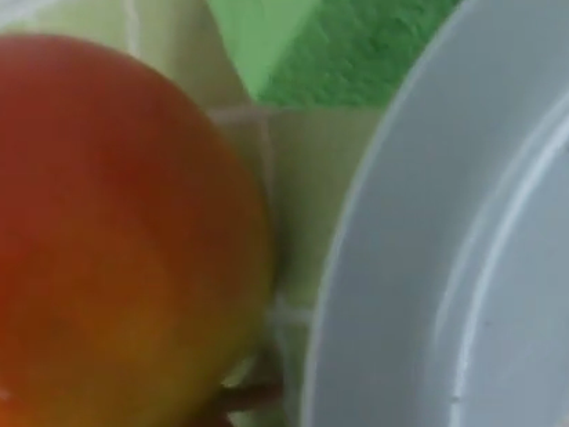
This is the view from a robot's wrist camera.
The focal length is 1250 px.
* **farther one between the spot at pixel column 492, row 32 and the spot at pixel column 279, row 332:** The spot at pixel column 279, row 332.
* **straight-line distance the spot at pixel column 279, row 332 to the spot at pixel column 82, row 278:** 0.05 m.
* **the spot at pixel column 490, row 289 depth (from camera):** 0.19 m.
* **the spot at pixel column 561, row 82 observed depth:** 0.17 m.
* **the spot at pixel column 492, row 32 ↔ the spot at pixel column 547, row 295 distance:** 0.04 m.
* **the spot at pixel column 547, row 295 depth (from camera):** 0.18 m.
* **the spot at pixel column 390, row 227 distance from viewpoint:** 0.19 m.
